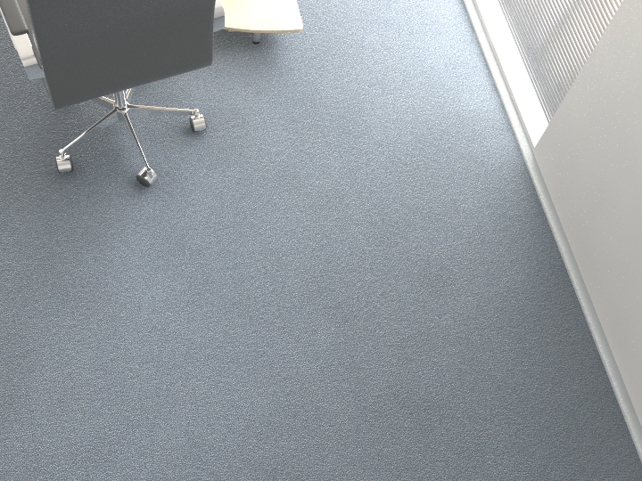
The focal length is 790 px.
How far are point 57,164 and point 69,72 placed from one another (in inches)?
24.0

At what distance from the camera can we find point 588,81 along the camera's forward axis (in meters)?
2.60

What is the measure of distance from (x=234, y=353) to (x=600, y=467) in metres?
1.23

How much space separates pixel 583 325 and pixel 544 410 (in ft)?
1.18

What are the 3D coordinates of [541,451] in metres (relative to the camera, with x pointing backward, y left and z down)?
(-2.49, -0.71, 0.68)

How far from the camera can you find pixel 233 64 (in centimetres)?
311

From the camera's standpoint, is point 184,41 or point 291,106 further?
point 291,106

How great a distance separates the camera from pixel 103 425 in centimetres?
237

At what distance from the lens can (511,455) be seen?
2474mm

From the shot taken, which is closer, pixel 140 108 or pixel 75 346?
pixel 75 346

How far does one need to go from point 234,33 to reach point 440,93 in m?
0.86

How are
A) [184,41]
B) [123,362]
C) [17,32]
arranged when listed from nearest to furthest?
[17,32]
[184,41]
[123,362]

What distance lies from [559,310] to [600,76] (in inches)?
31.6

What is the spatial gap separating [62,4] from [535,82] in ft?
6.13

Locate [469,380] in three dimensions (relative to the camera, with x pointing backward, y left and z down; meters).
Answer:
(-2.58, -0.49, 0.46)

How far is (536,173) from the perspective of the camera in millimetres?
2995

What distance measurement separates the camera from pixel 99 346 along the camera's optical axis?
2.49 m

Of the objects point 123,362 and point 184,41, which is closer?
point 184,41

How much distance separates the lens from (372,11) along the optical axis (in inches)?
131

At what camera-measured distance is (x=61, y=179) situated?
9.10 feet

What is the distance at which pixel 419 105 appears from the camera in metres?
3.12

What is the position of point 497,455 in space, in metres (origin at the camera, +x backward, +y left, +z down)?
(-2.47, -0.56, 0.68)

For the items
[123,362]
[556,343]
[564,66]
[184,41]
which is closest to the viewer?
[184,41]
